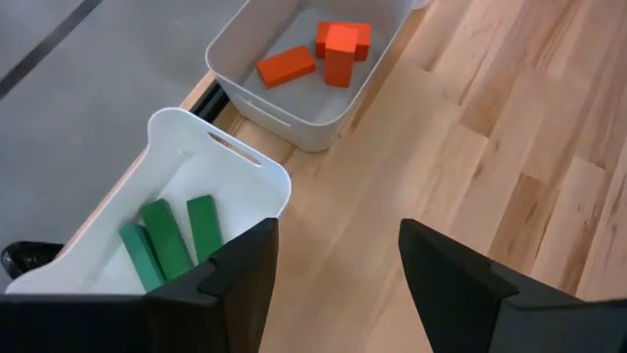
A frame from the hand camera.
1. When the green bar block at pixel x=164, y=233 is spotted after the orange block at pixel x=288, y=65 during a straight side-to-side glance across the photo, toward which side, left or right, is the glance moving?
left
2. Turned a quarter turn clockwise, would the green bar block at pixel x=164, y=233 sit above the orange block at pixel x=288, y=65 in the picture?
yes
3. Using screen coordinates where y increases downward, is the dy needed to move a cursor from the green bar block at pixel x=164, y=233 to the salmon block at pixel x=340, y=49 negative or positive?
negative
